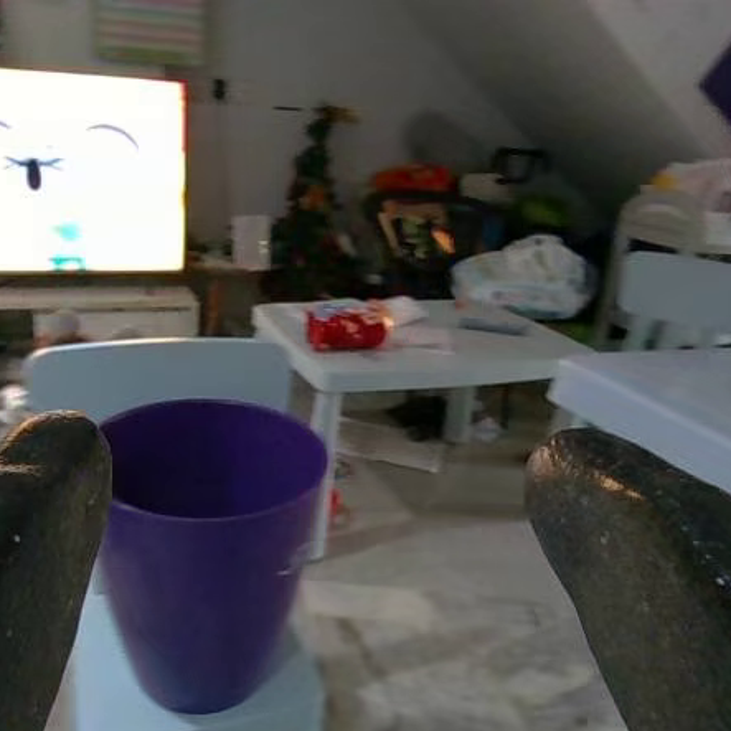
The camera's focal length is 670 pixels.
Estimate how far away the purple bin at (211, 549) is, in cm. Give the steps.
Physical size ≈ 37.0 cm
Edges: (207, 712), (215, 402)
Size in pixels = sqrt((215 - 207)^2 + (712 - 402)^2) = 310 px
Distance from the camera = focal length * physical size / size in pixels = 670 * 37.0 / 310 = 80.0 cm
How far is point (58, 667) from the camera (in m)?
0.08
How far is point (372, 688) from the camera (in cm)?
116.4
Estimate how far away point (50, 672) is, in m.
0.08
